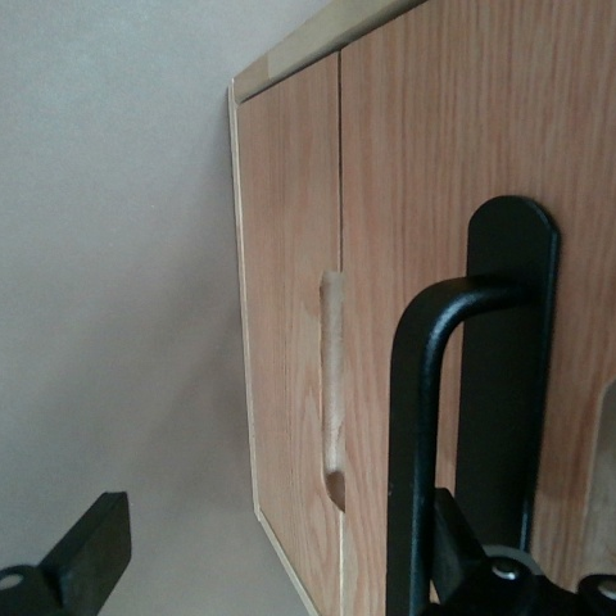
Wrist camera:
The off-center distance of the black bar handle near (434, 424) from the gripper centerline is 4.4 cm to the right.
The straight-line distance between the gripper tips and the top drawer near (460, 194) is 10.7 cm.
The photo places the black bar handle near (434, 424) at a depth of 12.6 cm.
